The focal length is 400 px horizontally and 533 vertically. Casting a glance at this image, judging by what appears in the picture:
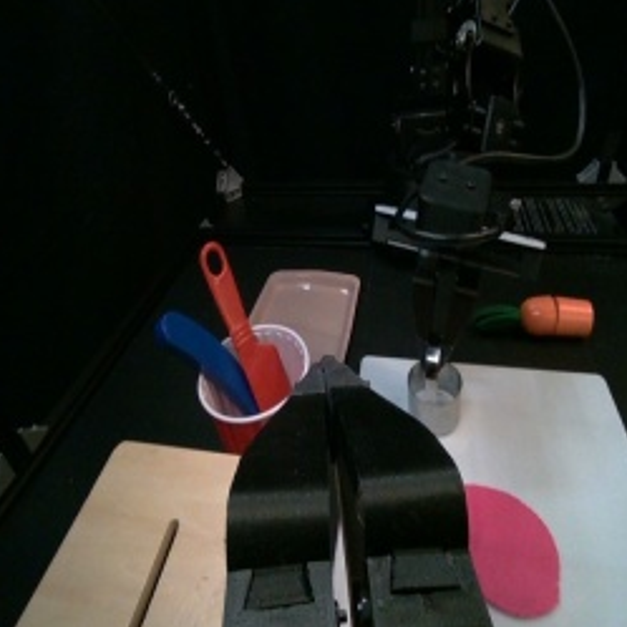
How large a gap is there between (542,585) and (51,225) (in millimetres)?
575

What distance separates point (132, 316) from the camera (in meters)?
0.594

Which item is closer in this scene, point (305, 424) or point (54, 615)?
point (305, 424)

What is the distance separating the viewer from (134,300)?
0.615m

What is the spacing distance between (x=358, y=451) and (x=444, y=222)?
236mm

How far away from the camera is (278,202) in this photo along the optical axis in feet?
2.739

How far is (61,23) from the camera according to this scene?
469 millimetres

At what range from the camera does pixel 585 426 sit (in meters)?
0.390

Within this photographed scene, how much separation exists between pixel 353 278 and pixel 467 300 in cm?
27.2

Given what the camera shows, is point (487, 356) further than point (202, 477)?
Yes

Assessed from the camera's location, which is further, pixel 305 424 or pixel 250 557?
pixel 305 424

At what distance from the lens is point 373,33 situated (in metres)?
0.713

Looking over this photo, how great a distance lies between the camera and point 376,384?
46.3 cm

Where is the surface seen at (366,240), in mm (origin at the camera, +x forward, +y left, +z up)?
(680, -91, 94)

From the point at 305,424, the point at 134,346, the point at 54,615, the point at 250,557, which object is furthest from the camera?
the point at 134,346

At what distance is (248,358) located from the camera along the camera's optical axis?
36.1cm

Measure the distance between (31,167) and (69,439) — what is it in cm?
23.9

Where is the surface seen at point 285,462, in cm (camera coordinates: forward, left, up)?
(8.1, 0.6, -2.3)

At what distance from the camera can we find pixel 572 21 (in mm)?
626

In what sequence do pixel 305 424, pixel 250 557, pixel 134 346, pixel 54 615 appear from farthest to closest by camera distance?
pixel 134 346
pixel 54 615
pixel 305 424
pixel 250 557

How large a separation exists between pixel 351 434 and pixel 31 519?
44.2cm

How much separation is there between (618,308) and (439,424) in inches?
11.66

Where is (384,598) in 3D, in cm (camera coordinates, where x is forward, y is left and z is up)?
(7.0, -1.3, -3.9)
